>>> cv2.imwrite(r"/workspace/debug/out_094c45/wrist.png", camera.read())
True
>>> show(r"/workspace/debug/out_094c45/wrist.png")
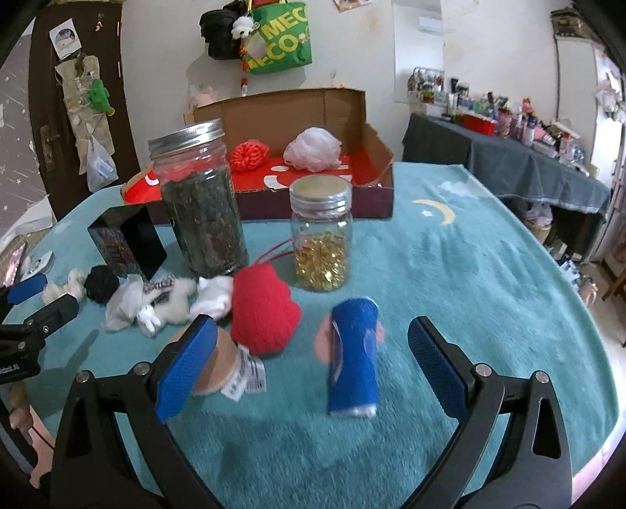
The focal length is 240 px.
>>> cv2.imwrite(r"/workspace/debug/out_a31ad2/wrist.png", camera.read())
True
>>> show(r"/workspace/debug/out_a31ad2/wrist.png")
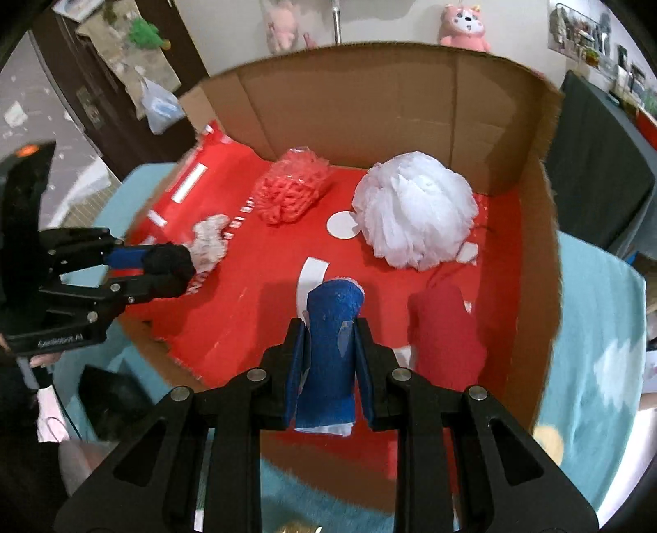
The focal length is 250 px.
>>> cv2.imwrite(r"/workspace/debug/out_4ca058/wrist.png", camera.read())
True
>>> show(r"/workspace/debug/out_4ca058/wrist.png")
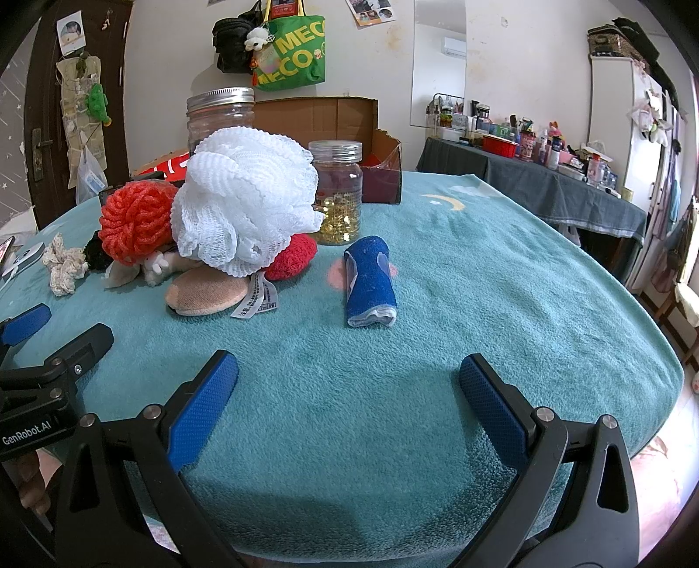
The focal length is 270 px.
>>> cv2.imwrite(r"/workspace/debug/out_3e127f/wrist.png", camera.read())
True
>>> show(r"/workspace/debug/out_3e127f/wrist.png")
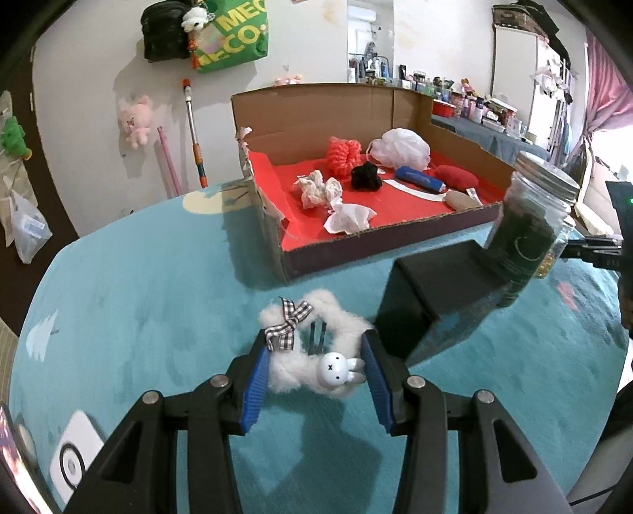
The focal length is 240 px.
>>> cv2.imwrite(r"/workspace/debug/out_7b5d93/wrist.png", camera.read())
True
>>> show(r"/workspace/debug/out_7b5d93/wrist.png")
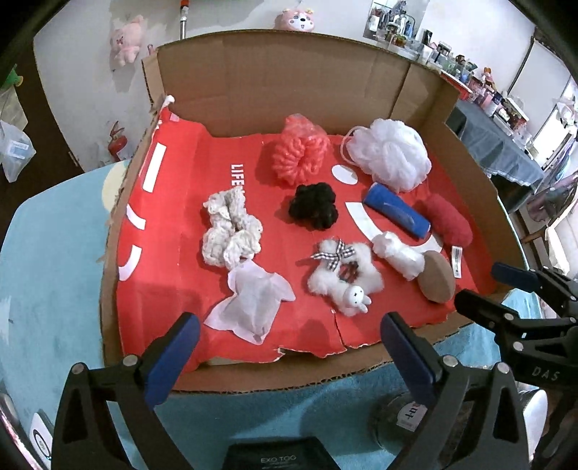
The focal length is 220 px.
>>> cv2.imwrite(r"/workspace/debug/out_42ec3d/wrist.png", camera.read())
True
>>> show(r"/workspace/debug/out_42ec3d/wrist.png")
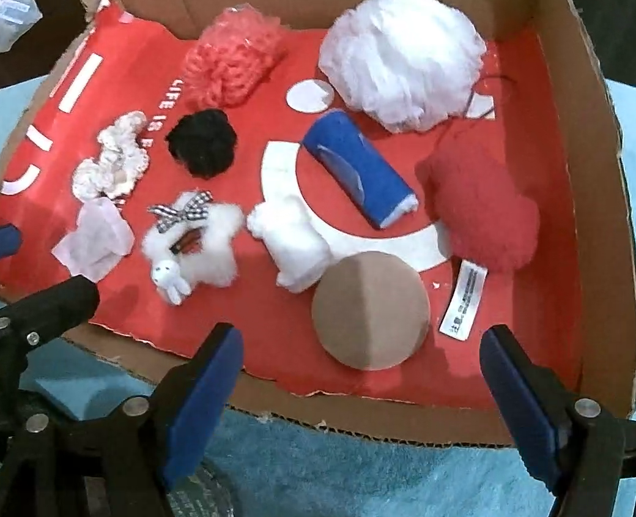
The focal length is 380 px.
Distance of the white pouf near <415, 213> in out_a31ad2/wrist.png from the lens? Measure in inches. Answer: 5.9
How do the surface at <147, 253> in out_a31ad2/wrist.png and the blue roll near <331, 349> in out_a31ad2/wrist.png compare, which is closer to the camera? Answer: blue roll near <331, 349> in out_a31ad2/wrist.png
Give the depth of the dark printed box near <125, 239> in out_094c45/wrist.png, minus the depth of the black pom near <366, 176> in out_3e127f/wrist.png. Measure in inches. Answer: -4.4
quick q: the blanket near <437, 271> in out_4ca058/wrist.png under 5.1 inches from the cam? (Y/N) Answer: N
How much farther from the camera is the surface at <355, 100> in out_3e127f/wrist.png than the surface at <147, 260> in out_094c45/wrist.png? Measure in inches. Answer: 5.2
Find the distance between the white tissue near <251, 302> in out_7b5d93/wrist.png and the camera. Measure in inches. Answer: 5.7
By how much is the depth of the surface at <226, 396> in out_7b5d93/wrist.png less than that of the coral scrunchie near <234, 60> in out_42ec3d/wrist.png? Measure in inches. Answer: 2.8
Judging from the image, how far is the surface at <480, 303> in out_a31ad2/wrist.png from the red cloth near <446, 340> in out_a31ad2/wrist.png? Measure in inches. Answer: 2.2
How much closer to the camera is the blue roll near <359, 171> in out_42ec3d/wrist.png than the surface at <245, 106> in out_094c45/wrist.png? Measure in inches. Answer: 8.8
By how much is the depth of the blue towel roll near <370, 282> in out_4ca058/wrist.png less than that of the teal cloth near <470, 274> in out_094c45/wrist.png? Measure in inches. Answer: 1.6
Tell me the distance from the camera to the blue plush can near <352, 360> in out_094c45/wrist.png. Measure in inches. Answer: 4.7
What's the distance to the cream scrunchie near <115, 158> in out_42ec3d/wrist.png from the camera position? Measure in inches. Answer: 9.1
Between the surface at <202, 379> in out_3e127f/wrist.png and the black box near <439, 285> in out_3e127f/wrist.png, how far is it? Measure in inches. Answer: 6.1
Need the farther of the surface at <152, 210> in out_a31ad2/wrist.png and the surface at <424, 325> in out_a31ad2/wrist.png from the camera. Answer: surface at <152, 210> in out_a31ad2/wrist.png
